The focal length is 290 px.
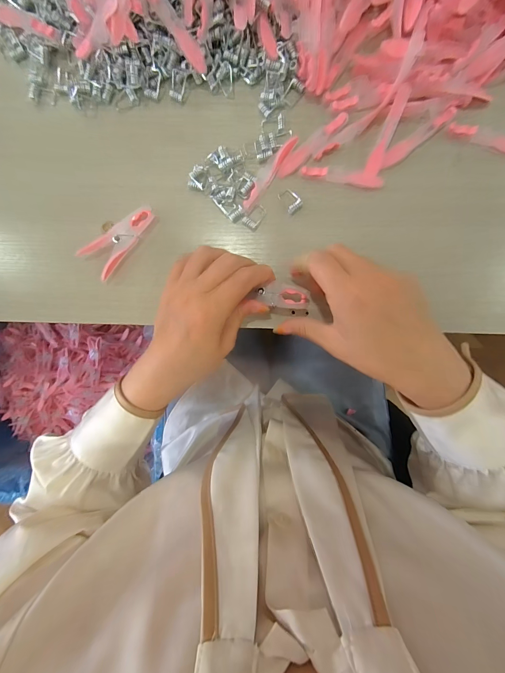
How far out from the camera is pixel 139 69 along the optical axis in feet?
0.883

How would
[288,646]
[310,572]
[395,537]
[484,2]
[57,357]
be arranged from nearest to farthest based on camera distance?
[288,646]
[310,572]
[395,537]
[484,2]
[57,357]

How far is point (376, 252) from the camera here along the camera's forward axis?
29.1cm

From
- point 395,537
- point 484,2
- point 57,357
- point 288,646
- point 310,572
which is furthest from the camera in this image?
point 57,357

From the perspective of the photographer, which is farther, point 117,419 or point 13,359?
point 13,359

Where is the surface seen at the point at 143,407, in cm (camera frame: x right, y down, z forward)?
(-9.3, 6.1, 25.4)

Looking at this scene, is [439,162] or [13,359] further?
[13,359]

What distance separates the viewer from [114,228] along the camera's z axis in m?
0.279

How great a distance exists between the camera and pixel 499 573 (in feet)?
0.622

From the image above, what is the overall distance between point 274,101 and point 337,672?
1.318ft

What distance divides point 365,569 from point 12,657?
19.9 centimetres

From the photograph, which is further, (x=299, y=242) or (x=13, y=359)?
(x=13, y=359)

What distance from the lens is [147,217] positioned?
0.282 metres

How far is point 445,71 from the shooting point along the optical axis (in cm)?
25.7

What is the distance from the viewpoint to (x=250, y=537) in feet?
0.636

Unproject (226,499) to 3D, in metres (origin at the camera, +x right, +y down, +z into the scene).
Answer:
(-0.020, 0.124, 0.225)

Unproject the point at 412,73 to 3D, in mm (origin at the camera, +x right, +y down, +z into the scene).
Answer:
(138, -227, 255)

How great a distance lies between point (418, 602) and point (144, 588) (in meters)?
0.164

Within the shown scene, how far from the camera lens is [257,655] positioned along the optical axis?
14.2cm

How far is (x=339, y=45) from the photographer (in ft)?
0.886

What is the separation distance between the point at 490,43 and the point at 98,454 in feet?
1.621

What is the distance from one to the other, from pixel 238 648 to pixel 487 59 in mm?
458

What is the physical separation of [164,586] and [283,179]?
32.9 cm
